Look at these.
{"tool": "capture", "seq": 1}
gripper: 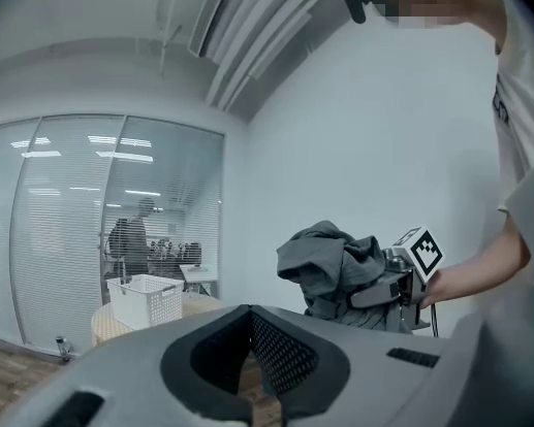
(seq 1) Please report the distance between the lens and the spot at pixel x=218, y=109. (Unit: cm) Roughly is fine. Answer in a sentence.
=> I'd estimate 166 centimetres.
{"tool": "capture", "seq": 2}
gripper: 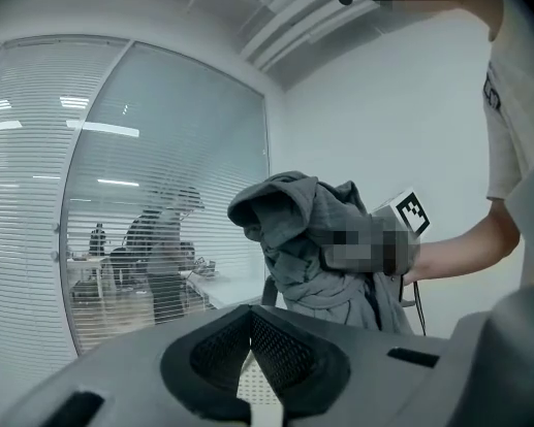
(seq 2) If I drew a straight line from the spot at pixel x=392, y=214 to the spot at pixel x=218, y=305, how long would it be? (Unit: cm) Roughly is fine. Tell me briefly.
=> 85 centimetres
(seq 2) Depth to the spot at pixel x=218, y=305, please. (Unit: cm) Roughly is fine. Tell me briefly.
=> Somewhere near 72 centimetres.
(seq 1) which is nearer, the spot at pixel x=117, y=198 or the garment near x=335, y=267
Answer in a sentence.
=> That's the garment near x=335, y=267.
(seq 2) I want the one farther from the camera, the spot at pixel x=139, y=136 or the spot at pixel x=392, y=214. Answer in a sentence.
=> The spot at pixel x=139, y=136 is farther.
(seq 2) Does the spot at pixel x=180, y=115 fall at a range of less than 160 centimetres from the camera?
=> Yes
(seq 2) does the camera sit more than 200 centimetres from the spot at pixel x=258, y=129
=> No
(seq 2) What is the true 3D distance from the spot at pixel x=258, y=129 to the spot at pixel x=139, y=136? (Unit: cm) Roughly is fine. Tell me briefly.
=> Estimated: 79 centimetres.
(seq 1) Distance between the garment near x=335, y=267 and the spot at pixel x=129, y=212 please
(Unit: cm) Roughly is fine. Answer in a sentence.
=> My estimate is 151 centimetres.
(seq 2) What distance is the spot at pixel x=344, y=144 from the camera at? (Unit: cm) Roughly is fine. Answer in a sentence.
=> I'd estimate 103 centimetres.
